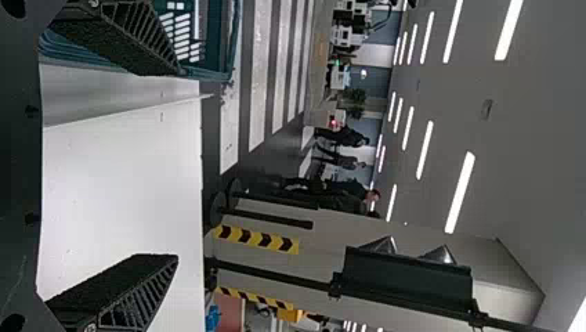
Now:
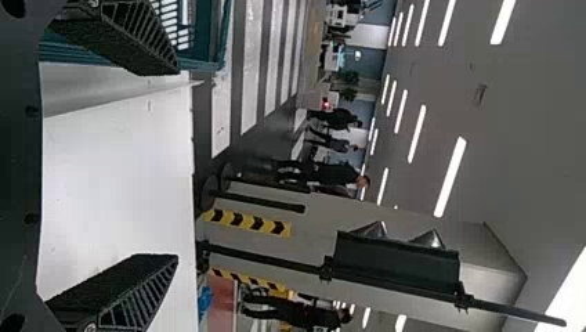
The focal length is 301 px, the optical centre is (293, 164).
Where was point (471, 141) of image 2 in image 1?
[480, 156]
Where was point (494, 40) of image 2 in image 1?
[498, 56]
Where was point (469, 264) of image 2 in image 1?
[483, 282]
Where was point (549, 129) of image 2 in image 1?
[559, 142]
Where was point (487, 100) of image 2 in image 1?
[494, 115]
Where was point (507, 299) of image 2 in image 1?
[525, 318]
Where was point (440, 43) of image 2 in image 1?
[444, 60]
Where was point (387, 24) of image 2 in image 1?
[392, 43]
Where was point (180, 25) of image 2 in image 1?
[192, 39]
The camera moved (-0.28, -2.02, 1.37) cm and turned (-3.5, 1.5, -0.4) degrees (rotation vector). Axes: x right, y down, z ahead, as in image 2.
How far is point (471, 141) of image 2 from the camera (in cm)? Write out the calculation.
In image 1: (480, 156)
Lens distortion: small
With the camera's turn undone = (480, 156) rotated by (3.5, -1.5, 0.4) degrees = (470, 139)
Disparity in y = 139 - 141 = -2 px, too small to triangulate
Depth ~ 369.2 cm
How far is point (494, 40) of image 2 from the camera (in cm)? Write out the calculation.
In image 1: (498, 56)
Lens distortion: small
With the camera's turn undone = (498, 56) rotated by (3.5, -1.5, 0.4) degrees = (492, 38)
Disparity in x = 492 - 494 = -2 px, too small to triangulate
Depth ~ 352.8 cm
